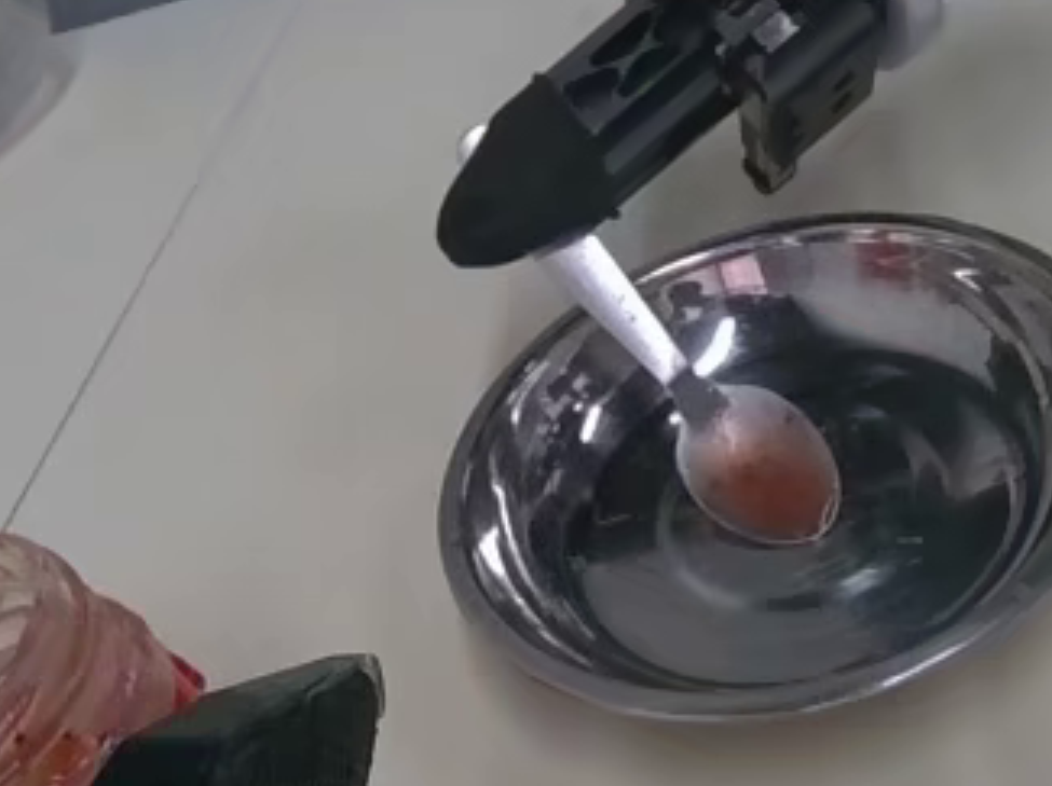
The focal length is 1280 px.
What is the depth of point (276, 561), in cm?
30.5
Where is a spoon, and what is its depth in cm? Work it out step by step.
Location: (755, 460)
Opposite edges: (544, 252), (823, 532)
Size in the image = √((823 - 544)² + (532 - 252)²) = 395 px
Actual size ≈ 8.6 cm
Depth = focal length · actual size / size in the image = 1280 · 8.6 / 395 = 27.9 cm
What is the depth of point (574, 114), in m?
0.260
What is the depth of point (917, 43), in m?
0.269
